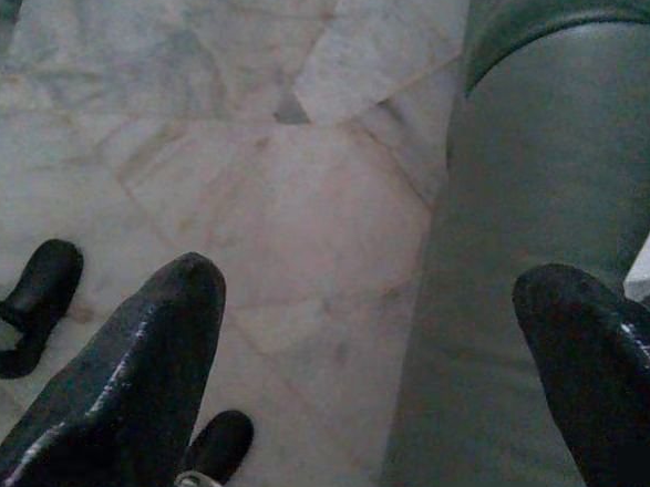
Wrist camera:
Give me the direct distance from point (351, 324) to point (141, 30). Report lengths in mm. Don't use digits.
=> five hundred sixty-seven millimetres
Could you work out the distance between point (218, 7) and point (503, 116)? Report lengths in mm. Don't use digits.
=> five hundred seventy-four millimetres
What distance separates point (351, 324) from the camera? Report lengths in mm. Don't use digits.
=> six hundred eighty-seven millimetres
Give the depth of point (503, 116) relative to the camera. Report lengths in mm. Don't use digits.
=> three hundred thirty-eight millimetres
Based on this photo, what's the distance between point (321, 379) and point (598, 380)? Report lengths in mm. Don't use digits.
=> six hundred twenty-nine millimetres
